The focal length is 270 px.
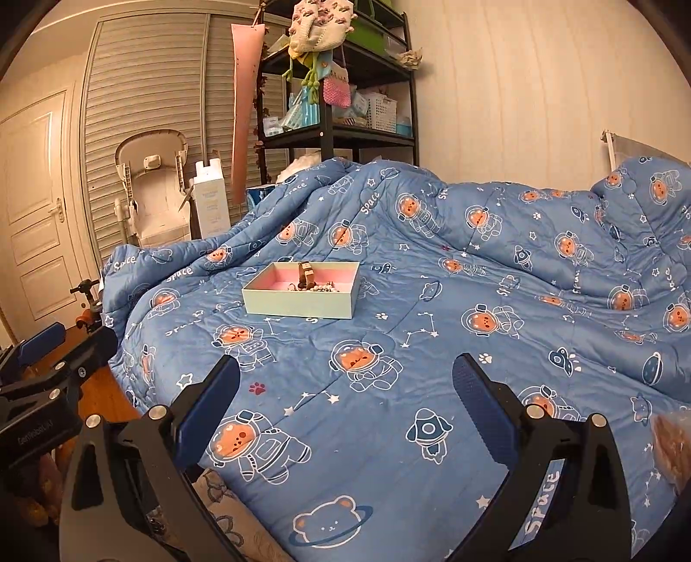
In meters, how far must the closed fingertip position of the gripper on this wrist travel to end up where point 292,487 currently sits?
0.16

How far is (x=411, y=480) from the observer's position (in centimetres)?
17.9

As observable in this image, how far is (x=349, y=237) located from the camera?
26.65 inches

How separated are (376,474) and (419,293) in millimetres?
367

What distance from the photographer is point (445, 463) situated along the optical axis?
7.46 inches

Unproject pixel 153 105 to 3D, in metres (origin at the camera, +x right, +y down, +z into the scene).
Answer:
(-1.228, -1.118, 1.094)

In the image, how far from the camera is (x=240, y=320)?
1.453ft

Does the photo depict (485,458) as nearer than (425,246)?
Yes

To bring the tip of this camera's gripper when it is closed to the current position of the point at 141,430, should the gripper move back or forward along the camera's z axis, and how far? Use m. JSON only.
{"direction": "back", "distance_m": 0.079}

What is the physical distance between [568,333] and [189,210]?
1.68 metres

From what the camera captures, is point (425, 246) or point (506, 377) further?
point (425, 246)

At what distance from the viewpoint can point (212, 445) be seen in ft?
0.70

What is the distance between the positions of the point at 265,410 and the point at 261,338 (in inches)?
5.92

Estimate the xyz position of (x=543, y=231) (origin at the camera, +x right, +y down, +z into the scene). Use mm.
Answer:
(504, -119, 527)

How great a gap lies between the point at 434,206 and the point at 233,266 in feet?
1.85

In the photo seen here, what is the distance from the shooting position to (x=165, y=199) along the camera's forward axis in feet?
4.36

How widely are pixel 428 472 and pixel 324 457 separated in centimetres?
9.7

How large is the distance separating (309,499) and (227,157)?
199.8 centimetres

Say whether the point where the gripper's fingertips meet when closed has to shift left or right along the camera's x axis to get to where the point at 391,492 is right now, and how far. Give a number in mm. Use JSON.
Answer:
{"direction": "right", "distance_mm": 39}

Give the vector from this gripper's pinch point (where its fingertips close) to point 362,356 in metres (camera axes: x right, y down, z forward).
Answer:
(0.024, 0.072, 0.232)

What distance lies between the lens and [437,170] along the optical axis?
143.8 cm

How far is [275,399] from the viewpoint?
0.911 ft

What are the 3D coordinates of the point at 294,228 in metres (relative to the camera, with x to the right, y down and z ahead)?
(-0.130, -0.133, 0.676)

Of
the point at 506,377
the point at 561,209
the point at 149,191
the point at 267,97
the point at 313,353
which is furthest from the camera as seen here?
the point at 267,97

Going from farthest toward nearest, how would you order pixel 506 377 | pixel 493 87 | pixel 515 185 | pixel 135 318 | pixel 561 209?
pixel 493 87 > pixel 515 185 > pixel 561 209 > pixel 135 318 > pixel 506 377

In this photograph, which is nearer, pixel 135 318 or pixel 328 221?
pixel 135 318

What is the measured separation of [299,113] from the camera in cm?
106.6
